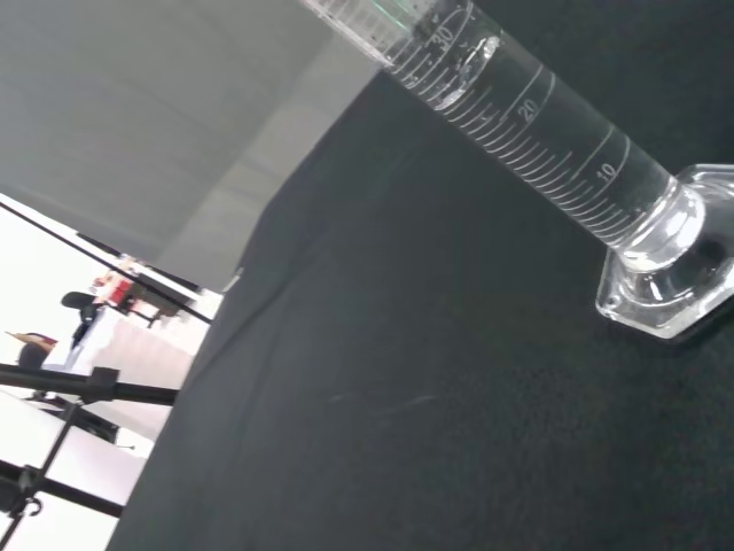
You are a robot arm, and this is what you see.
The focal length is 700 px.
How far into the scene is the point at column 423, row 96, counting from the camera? Approximately 18.6 cm
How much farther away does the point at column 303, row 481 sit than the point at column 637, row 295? Approximately 14.9 cm
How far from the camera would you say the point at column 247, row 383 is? Approximately 55.4 cm
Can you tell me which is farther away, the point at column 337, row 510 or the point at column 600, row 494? The point at column 337, row 510
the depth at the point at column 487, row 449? Approximately 24.4 cm
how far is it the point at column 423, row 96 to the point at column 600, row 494 Approximately 11.7 cm
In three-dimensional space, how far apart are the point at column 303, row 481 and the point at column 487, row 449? Approximately 14.5 cm
